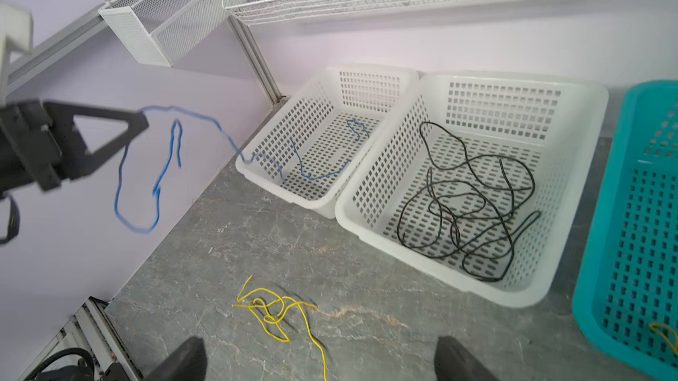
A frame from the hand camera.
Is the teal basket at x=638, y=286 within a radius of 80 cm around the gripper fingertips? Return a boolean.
true

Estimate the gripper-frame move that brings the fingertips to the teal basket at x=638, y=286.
38.0 cm to the right, 14.4 cm down and 17.5 cm forward

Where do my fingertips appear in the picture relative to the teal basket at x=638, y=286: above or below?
below

